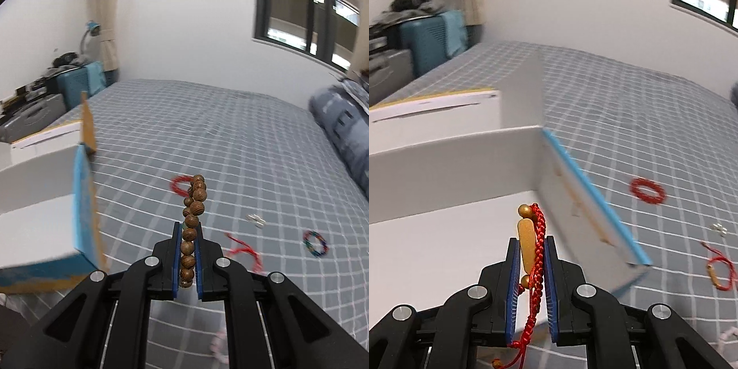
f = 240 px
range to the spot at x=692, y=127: 77.6 cm
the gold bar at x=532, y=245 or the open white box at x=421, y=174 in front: the gold bar
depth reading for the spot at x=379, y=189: 26.6 cm
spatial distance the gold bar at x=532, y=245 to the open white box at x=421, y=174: 24.2 cm
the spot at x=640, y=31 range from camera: 96.9 cm
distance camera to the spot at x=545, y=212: 36.8 cm
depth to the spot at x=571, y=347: 22.8 cm
